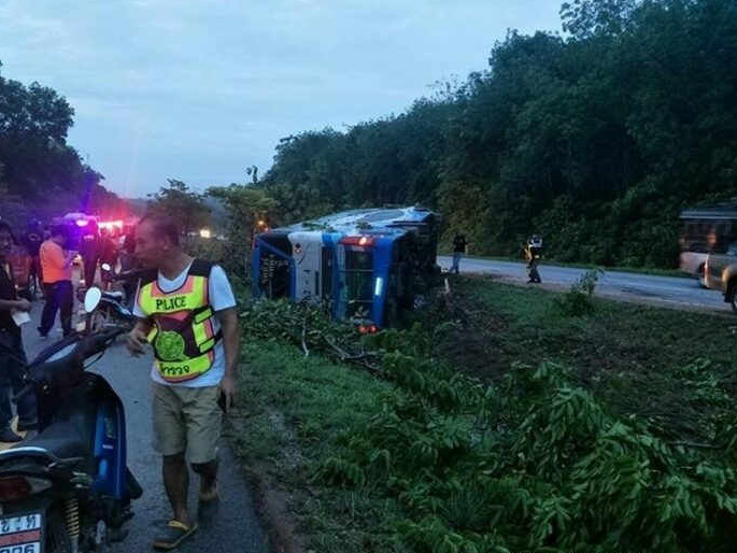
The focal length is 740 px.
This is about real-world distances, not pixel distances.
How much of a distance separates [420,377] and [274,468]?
1217 millimetres

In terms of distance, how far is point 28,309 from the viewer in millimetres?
5938

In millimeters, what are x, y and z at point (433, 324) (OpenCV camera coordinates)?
(1282, 952, 14619)

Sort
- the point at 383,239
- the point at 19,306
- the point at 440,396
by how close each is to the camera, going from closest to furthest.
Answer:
1. the point at 440,396
2. the point at 19,306
3. the point at 383,239

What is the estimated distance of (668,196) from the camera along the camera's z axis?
1490 inches

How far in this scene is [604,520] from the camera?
11.8ft

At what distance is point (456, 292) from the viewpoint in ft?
65.8

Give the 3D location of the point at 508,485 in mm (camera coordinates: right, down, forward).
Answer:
(789, 1181, 4150)

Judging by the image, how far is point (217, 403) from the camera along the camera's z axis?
4.07 meters

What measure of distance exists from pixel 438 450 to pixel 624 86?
39.6 meters

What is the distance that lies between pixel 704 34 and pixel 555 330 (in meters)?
25.6

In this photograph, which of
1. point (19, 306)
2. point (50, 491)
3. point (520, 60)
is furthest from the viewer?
point (520, 60)

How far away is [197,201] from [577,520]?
20.0 m

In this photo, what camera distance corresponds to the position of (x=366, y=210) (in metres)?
19.0

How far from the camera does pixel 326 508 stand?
4.39 m

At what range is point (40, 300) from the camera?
51.5 feet

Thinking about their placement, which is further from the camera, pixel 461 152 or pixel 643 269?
pixel 461 152

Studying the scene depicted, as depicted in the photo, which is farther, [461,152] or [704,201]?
[461,152]

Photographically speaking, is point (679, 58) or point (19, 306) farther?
point (679, 58)

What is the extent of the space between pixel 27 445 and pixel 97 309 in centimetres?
103

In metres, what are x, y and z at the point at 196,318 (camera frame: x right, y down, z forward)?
(-0.93, 0.23, 3.98)

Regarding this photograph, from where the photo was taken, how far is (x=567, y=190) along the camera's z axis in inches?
1953

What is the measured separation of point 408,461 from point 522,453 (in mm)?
802
